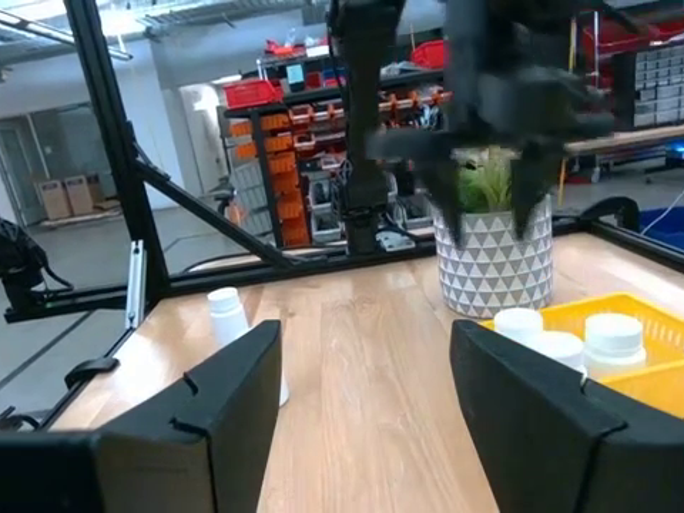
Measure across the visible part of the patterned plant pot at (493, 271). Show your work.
Real size ≈ 12.6 cm
Opposite edges: (439, 268), (552, 254)
Size in the image = sqrt((552 - 439)^2 + (268 - 254)^2) = 114 px
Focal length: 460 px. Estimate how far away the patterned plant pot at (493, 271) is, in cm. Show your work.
Depth = focal length * real size / size in the image = 460 * 12.6 / 114 = 50.8 cm
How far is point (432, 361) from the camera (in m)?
0.463
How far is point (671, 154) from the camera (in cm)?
393.0
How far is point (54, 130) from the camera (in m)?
4.830
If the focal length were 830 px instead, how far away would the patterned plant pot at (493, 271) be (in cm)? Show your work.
Depth = focal length * real size / size in the image = 830 * 12.6 / 114 = 91.7 cm
